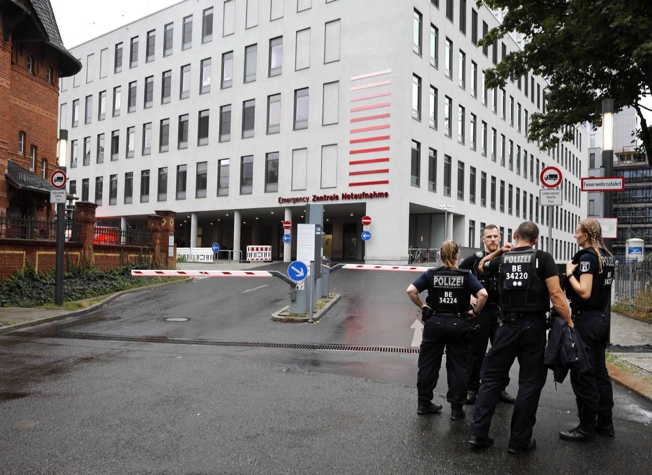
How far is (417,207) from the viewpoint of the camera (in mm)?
35438

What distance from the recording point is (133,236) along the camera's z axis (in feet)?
69.6

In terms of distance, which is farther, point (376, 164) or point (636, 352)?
point (376, 164)

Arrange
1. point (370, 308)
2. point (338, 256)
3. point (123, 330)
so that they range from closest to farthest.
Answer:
point (123, 330)
point (370, 308)
point (338, 256)

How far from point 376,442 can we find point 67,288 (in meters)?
13.7

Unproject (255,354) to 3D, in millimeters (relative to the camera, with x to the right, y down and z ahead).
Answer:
(-1093, 1805, 8094)

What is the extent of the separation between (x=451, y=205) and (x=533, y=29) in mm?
22521

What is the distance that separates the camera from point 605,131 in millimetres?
9289

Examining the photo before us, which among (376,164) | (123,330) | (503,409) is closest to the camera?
(503,409)

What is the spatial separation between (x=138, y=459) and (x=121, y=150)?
153 feet

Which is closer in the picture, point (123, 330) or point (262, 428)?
point (262, 428)

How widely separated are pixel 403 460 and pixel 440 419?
45.2 inches

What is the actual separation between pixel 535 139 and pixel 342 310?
983 centimetres

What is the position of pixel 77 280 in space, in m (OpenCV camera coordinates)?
(-7.86, 1.35, 16.64)

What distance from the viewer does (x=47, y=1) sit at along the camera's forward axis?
26266mm

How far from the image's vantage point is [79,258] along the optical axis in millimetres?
17562

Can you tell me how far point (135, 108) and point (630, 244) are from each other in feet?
128

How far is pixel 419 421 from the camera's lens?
4.91 meters

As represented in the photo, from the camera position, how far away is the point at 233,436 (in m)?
4.41

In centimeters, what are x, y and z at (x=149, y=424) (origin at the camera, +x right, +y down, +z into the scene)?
(-158, 167, 470)

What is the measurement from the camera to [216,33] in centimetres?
4009

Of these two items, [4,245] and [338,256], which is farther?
[338,256]

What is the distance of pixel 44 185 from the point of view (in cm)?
2339
